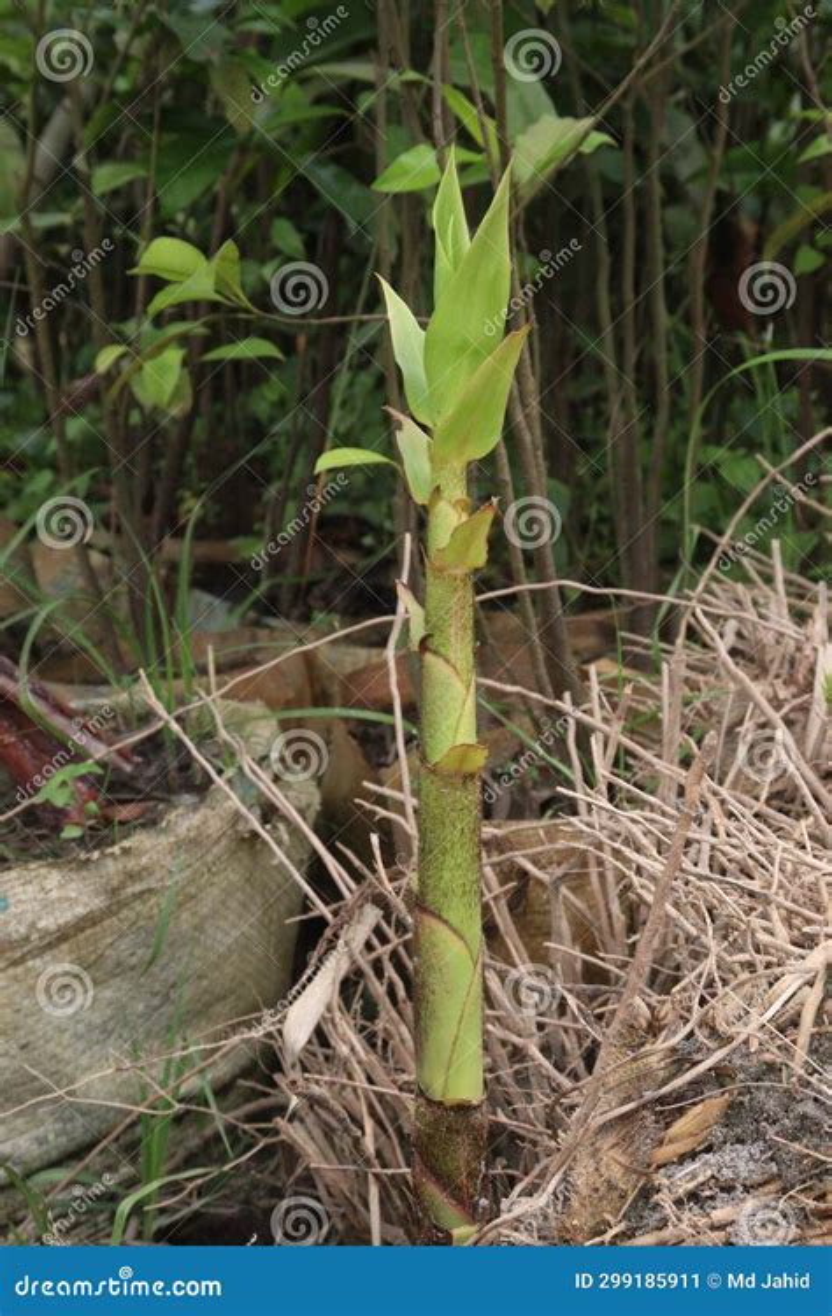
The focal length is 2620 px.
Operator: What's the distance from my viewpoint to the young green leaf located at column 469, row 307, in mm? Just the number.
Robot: 1737
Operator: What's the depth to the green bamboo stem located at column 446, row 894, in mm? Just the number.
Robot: 1869
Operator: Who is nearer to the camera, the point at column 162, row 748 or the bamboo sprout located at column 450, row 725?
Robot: bamboo sprout located at column 450, row 725
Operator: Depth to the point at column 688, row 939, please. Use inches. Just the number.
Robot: 86.4
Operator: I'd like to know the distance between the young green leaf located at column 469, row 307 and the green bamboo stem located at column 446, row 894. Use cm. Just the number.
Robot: 42.1
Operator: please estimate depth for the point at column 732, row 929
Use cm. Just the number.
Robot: 213.3
